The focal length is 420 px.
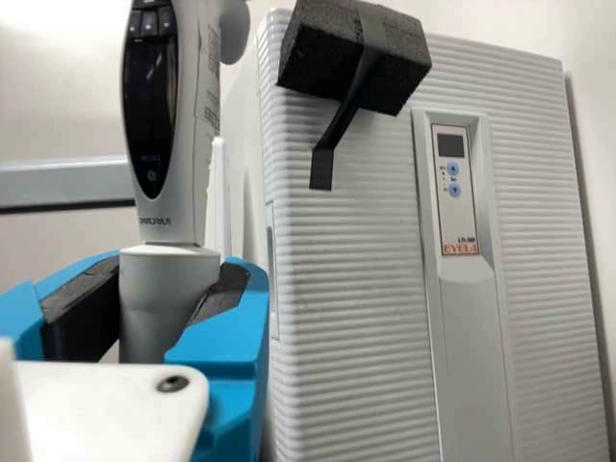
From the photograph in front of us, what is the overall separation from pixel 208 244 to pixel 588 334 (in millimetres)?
367

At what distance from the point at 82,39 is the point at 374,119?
3.123ft

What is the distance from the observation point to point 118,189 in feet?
1.280

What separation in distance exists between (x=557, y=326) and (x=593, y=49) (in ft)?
0.906

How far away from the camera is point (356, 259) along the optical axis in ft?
1.100

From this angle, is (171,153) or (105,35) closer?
(171,153)

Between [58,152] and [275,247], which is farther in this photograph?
[58,152]

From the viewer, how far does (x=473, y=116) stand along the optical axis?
1.279ft

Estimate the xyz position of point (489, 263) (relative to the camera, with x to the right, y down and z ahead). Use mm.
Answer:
(161, 28, 375)

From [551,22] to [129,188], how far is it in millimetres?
478

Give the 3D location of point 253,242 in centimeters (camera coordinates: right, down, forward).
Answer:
(-5.1, 1.0, 39.5)

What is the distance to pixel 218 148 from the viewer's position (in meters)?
0.398

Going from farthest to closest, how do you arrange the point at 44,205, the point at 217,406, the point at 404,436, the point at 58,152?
the point at 58,152 → the point at 44,205 → the point at 404,436 → the point at 217,406

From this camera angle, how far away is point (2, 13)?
3.332 ft

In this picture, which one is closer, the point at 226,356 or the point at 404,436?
the point at 226,356

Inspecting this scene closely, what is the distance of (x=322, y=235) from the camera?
12.98 inches

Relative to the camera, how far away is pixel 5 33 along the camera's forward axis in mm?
1012

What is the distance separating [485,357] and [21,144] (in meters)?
1.078

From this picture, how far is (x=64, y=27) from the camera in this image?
1.011 metres

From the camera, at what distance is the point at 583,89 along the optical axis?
0.431m

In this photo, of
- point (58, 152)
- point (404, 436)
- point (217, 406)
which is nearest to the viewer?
point (217, 406)

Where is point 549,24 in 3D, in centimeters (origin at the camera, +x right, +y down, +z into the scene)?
(26.7, -23.0, 47.0)

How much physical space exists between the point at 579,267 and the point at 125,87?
17.39 inches
